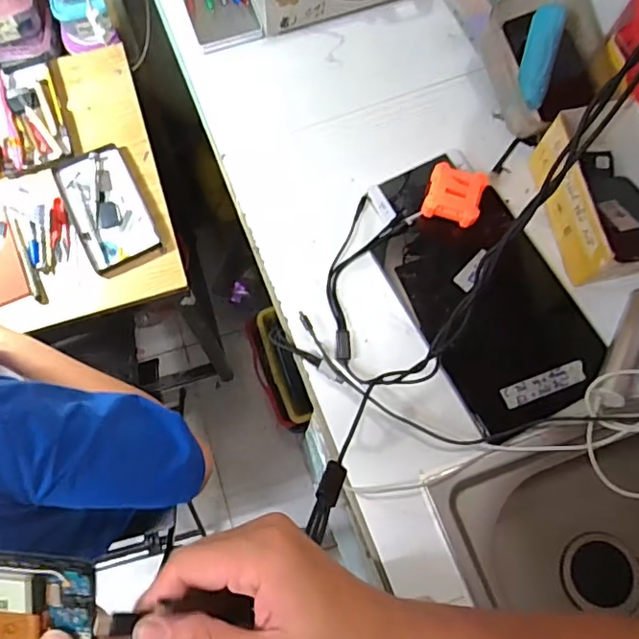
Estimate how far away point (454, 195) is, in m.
0.659
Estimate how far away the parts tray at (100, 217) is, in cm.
80.6
